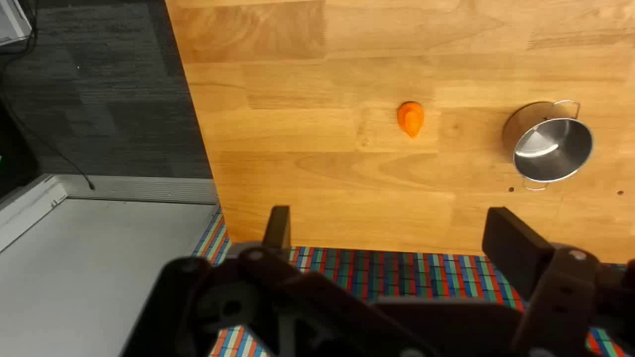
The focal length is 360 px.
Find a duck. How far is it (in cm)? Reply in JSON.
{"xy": [410, 119], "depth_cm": 52.3}
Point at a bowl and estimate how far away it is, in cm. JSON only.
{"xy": [552, 150], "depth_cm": 53.8}
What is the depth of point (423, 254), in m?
0.813
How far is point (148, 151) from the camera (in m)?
1.692
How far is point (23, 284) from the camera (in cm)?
135.0
